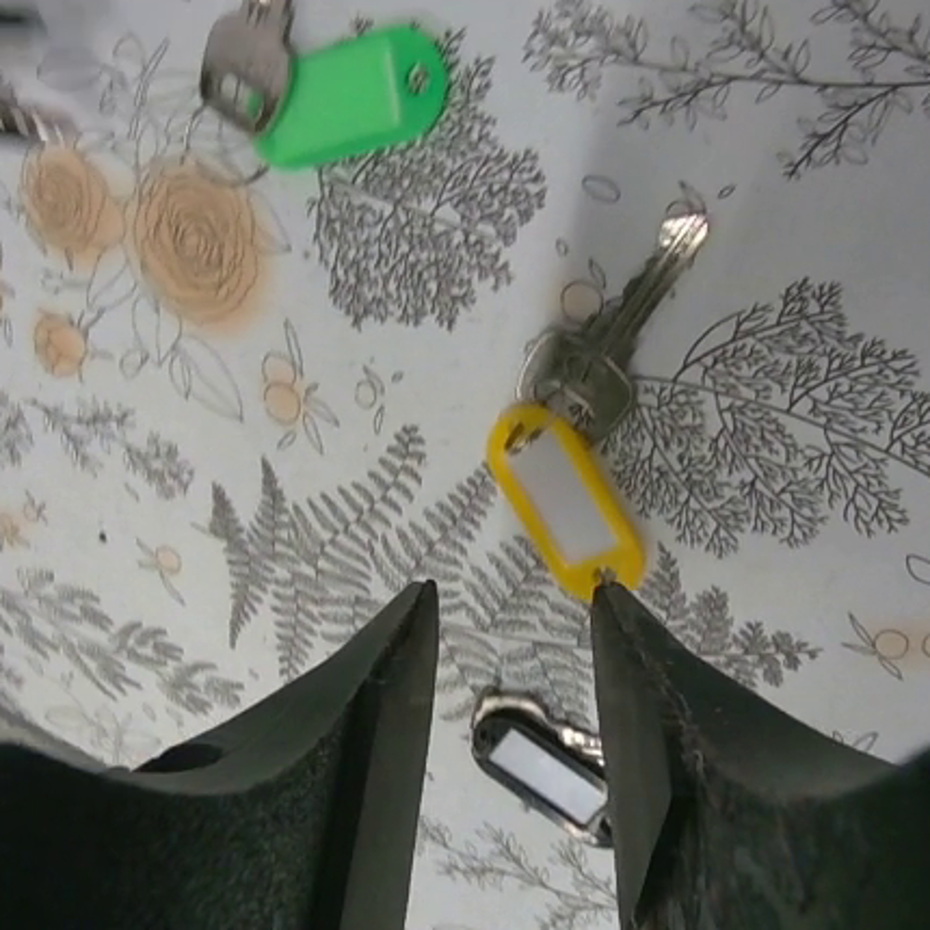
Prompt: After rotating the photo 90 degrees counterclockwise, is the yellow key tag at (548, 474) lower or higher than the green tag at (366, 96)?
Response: higher

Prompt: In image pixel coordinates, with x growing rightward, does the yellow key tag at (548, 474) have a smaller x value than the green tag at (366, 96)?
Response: no

